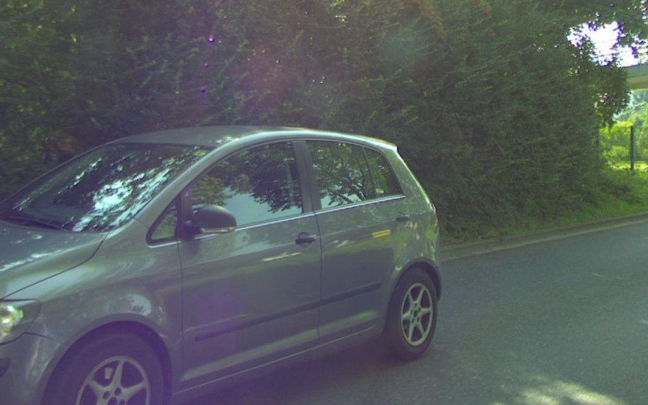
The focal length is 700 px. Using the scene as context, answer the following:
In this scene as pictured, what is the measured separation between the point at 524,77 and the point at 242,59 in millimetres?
6415

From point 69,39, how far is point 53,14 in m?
0.27

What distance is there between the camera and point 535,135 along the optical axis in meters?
12.8

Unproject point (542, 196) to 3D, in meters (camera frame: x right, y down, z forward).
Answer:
(3.87, -0.15, 13.77)

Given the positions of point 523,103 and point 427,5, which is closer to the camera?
point 427,5

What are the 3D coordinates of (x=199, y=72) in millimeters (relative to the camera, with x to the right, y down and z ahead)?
(-1291, -1301, 7105)

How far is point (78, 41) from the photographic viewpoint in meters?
6.33

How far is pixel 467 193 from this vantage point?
1109 cm

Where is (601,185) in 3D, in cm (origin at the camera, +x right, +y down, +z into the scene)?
(579, -42, 1634)

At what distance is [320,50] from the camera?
867 cm

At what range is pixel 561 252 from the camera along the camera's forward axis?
10252 mm

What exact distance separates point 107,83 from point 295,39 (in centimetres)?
234

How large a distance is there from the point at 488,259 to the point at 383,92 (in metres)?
2.44

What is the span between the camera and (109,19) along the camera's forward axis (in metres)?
6.20

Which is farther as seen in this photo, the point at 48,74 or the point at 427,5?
the point at 427,5

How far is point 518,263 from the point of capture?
921 cm

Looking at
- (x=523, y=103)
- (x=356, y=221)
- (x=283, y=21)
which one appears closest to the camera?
(x=356, y=221)

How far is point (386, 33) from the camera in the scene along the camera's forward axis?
994cm

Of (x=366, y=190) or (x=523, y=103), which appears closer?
(x=366, y=190)

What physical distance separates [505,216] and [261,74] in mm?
5890

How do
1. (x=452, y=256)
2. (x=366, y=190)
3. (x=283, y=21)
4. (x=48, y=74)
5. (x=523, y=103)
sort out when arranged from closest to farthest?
(x=366, y=190)
(x=48, y=74)
(x=283, y=21)
(x=452, y=256)
(x=523, y=103)

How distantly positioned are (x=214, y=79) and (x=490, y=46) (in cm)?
604

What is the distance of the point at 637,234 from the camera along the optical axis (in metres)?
12.5
